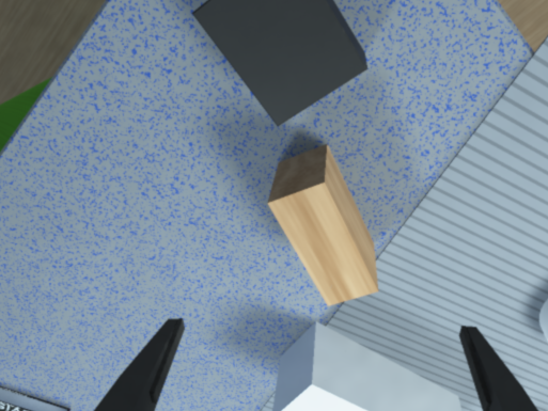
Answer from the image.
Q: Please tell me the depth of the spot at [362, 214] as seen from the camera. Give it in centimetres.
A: 30
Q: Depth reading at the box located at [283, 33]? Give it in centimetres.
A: 21
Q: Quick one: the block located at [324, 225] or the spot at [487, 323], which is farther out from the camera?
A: spot at [487, 323]
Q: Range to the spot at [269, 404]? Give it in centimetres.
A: 42
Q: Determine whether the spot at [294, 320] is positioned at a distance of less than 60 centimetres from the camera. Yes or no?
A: yes
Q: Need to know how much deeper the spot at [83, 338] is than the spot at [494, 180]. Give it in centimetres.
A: 13
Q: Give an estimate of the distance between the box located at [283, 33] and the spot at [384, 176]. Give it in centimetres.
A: 11
